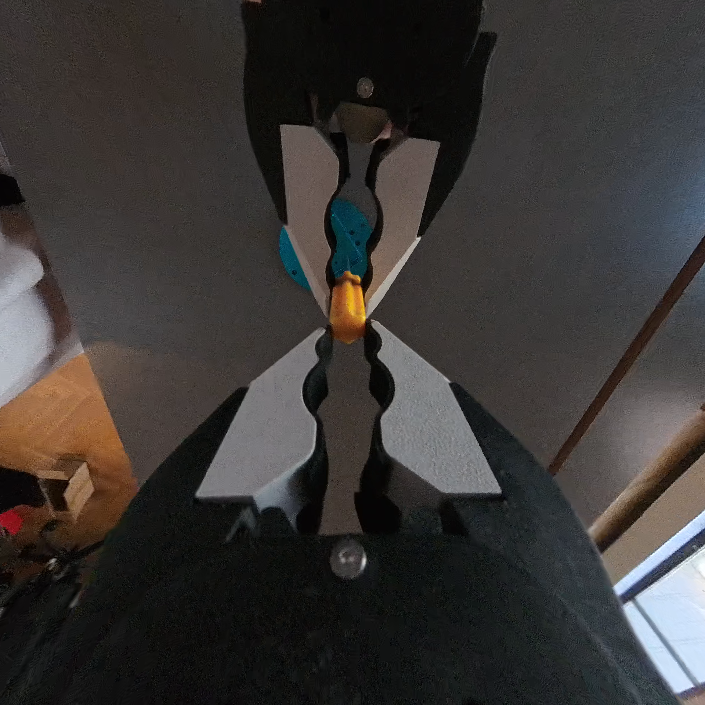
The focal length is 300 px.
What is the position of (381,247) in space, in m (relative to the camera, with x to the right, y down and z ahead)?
(0.015, -0.054, 0.152)

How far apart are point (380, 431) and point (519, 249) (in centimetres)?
27.2

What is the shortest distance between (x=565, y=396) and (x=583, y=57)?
1.106 ft

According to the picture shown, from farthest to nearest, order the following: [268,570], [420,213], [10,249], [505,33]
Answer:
[10,249], [505,33], [420,213], [268,570]

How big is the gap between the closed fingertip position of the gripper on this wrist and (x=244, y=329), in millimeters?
167

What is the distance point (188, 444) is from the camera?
0.075 m

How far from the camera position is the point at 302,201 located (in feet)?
0.453

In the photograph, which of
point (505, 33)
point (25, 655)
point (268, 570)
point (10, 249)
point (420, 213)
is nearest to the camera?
point (268, 570)

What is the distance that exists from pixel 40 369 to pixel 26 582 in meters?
2.753

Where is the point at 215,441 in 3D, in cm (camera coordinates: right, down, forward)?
(-3.5, 2.3, 7.6)

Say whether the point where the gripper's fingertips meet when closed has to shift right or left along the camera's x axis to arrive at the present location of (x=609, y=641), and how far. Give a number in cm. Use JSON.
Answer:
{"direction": "right", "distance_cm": 4.0}

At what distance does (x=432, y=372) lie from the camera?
10.1 cm

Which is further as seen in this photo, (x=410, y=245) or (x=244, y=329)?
(x=244, y=329)

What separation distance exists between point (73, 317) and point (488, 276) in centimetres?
38.0

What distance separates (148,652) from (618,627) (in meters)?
0.069

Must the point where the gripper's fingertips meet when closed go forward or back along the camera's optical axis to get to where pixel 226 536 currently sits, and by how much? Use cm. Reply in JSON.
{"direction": "back", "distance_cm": 9.7}

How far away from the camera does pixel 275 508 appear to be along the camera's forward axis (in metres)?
0.061

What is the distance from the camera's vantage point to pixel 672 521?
262.1cm

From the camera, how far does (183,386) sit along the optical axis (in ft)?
1.015

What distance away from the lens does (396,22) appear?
9.7cm

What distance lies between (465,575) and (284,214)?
0.487ft

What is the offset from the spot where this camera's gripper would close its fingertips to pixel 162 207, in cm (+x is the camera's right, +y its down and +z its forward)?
(-14.3, -9.7, 7.2)

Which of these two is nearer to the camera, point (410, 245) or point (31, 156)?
point (410, 245)

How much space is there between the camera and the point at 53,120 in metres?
0.194

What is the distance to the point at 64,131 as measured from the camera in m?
0.197

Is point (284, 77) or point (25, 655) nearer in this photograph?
point (284, 77)

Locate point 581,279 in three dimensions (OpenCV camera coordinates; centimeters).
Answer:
(23.1, -7.3, 29.9)
